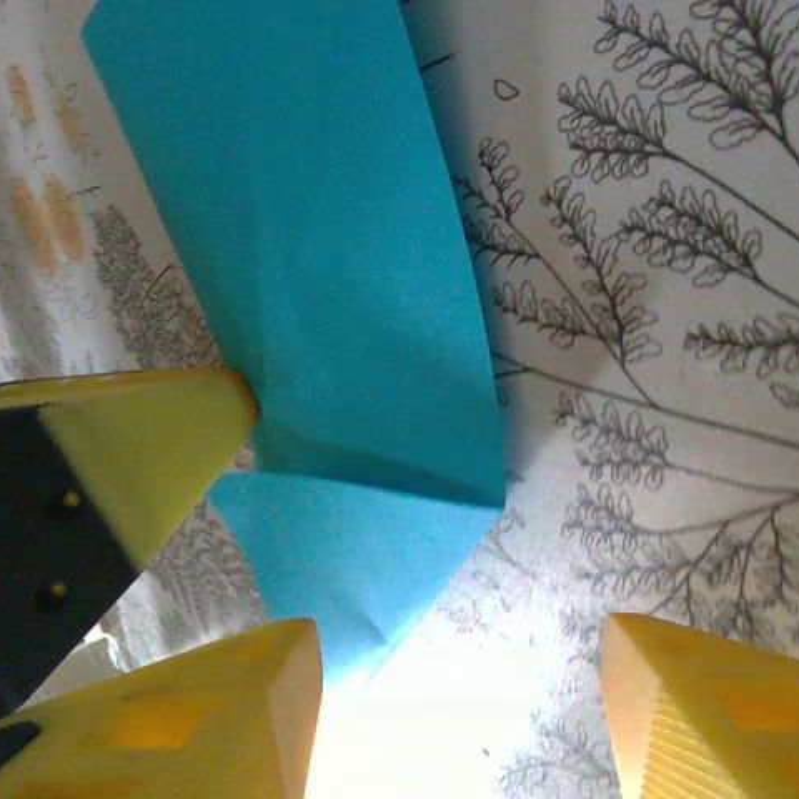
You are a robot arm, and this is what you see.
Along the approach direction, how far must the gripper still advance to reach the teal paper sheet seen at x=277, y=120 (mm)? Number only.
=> 57
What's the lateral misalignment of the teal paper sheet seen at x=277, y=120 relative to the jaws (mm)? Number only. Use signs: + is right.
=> -33
